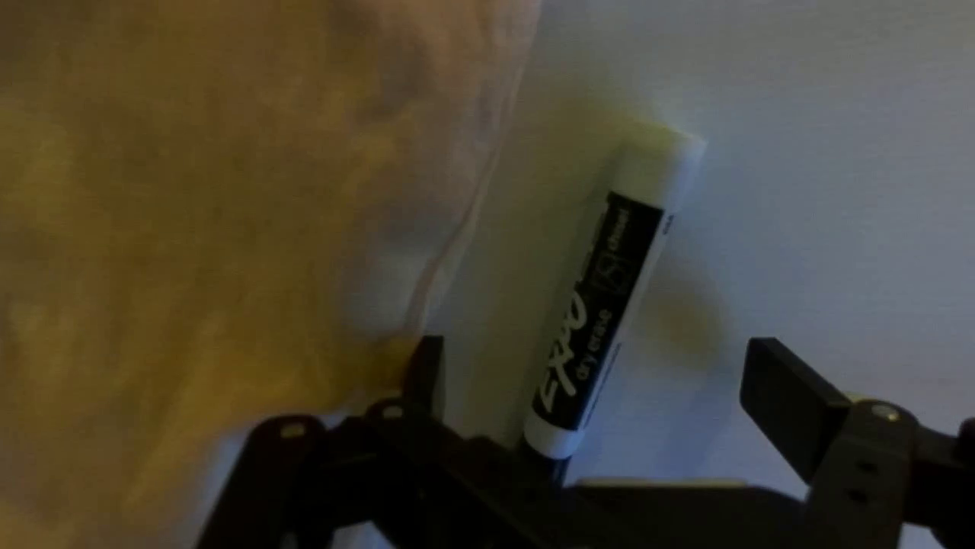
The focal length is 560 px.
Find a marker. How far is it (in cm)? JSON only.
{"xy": [655, 161], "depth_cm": 13.9}
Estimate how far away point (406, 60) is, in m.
0.112
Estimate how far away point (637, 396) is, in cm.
17.0
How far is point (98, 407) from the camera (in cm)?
14.6
